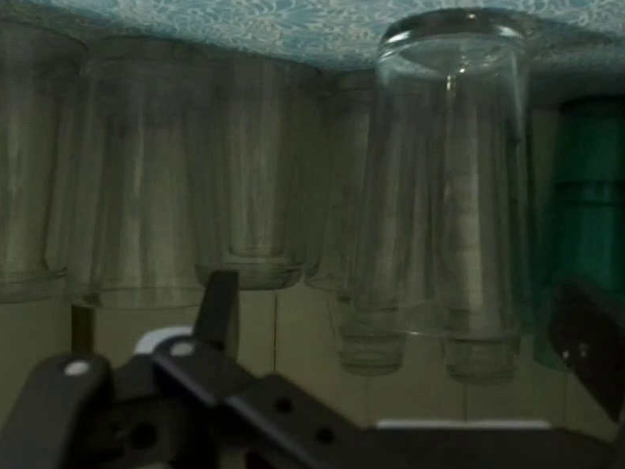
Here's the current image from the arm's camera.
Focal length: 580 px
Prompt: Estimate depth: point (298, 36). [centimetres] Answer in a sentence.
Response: Relative to the camera, point (298, 36) sits at a depth of 28.2 cm.

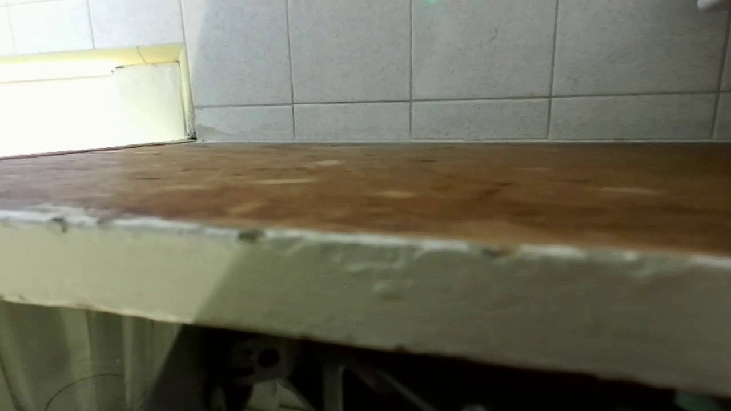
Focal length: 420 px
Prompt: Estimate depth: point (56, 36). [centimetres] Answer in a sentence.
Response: Relative to the camera, point (56, 36) sits at a depth of 45.2 cm.

